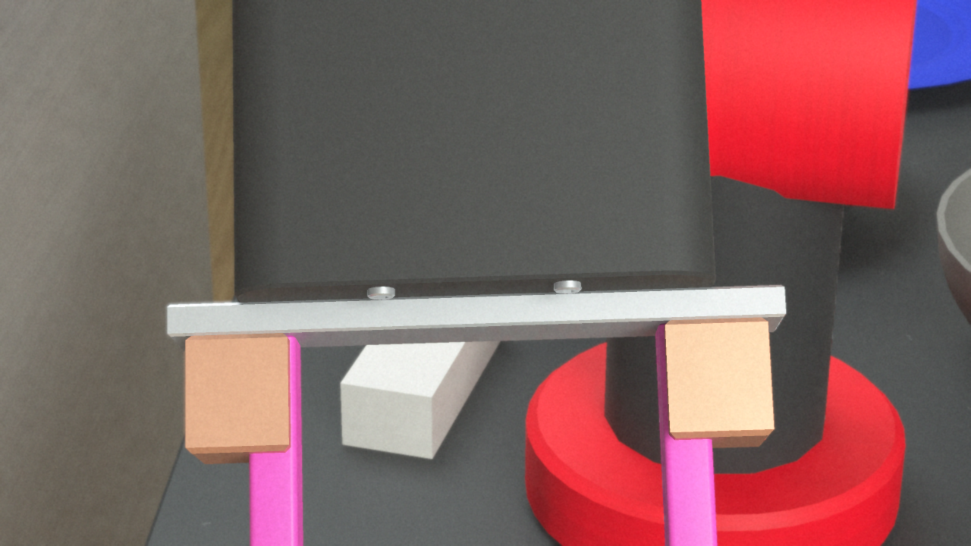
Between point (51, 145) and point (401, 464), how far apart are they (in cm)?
39.4

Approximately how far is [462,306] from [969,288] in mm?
498

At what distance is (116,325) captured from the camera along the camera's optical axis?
133.9 cm

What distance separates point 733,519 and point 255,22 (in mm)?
402

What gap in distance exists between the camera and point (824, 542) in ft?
2.556

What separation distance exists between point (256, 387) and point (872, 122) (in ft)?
1.132

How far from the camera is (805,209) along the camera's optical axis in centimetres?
74.9

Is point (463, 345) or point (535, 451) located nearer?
point (535, 451)

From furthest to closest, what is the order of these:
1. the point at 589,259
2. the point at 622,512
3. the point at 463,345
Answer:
the point at 463,345 → the point at 622,512 → the point at 589,259

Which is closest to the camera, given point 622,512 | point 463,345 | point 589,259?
point 589,259

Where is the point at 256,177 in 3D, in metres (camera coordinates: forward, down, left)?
(0.405, -0.018, 0.042)

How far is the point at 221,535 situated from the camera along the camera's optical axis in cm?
81.8

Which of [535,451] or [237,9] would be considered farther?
[535,451]

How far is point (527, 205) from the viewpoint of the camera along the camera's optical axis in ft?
1.317

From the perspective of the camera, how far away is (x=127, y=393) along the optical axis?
1.378 metres

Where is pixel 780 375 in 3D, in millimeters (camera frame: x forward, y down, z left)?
(777, 36, -103)

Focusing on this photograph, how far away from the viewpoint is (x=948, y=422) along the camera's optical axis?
0.890 meters

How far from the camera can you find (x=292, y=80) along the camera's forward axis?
0.407 meters

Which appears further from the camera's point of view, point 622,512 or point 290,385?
point 622,512

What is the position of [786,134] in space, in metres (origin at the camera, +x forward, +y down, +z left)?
(0.713, -0.045, -0.097)

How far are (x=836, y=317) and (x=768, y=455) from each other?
0.188 m

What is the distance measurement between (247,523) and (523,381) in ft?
0.483

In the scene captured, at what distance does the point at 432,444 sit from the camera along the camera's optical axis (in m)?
0.861
